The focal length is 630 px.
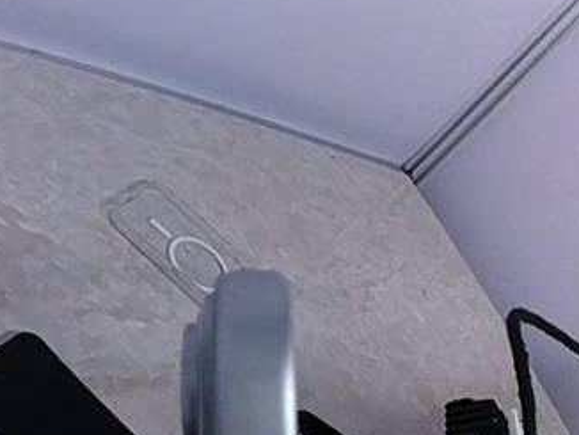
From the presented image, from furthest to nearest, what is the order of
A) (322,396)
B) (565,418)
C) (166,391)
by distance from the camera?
(565,418) > (322,396) > (166,391)

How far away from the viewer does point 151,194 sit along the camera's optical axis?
50.4cm

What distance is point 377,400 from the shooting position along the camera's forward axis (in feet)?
1.673

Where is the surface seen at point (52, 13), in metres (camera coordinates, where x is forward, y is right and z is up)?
(0.541, -0.221, 0.194)

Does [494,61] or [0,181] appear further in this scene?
[494,61]

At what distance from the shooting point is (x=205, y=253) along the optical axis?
0.497 metres

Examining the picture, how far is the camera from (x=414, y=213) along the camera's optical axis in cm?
87.4

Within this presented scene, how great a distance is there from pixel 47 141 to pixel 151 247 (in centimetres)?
11.9

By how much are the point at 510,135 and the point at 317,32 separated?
397 millimetres

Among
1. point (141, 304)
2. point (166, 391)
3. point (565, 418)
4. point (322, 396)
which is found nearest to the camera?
point (166, 391)

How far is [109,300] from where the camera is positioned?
393 mm

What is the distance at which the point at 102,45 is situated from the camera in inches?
23.45

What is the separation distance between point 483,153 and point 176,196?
611 mm

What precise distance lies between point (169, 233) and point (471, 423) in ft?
0.974

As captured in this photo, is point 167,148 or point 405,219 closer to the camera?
point 167,148

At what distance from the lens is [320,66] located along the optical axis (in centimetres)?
76.0

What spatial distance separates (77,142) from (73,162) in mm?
27

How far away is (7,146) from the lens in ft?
1.394

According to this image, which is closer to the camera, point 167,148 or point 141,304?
point 141,304

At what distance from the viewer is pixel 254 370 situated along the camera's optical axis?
0.208 ft

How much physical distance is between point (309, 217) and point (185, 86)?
207 millimetres

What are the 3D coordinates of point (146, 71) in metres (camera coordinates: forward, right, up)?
(0.654, -0.153, 0.158)

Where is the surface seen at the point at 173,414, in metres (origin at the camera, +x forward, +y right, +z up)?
(0.364, -0.070, -0.120)
